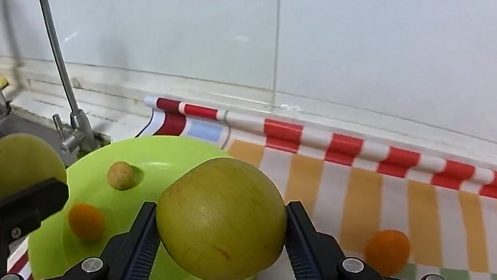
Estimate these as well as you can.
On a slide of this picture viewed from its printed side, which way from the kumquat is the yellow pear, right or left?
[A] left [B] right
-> B
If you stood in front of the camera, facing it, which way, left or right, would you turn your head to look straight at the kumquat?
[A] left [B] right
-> B
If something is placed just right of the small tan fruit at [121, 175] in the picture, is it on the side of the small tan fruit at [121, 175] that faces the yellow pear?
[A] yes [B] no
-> A
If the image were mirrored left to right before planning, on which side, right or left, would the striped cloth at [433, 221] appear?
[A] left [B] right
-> A
